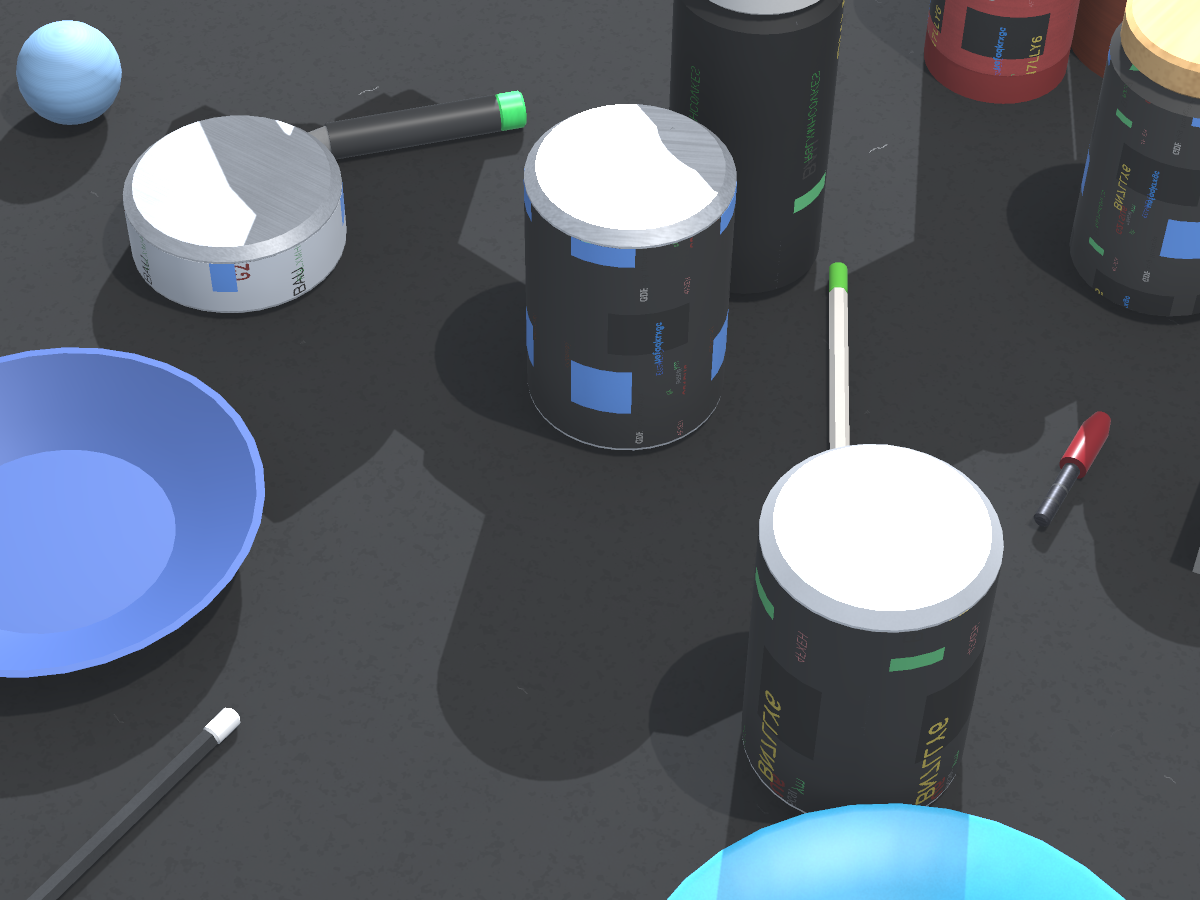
From the lens, the can at (867, 627) is about 0.719 m away.
The distance from the camera to the plug at (1074, 464) comes out to 0.895 m.
The picture puts the marker at (423, 125) at a depth of 1.013 m.
From the lens, the surface at (919, 51) is about 1.069 m away.
Along the camera's viewing axis, the surface at (215, 169) is 0.960 m out.
